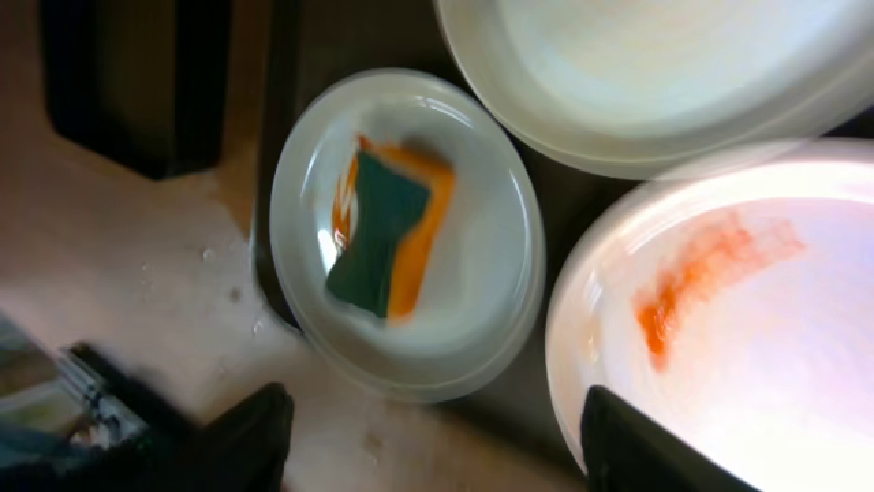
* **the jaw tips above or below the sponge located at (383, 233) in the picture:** below
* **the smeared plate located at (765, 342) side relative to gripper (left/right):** right
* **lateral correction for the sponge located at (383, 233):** left
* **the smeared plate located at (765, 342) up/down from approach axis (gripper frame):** 47mm down
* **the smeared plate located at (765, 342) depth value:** 191mm
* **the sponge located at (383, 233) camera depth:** 244mm
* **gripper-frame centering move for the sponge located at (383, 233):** 28mm left, 25mm down
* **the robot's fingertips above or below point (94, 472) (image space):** above
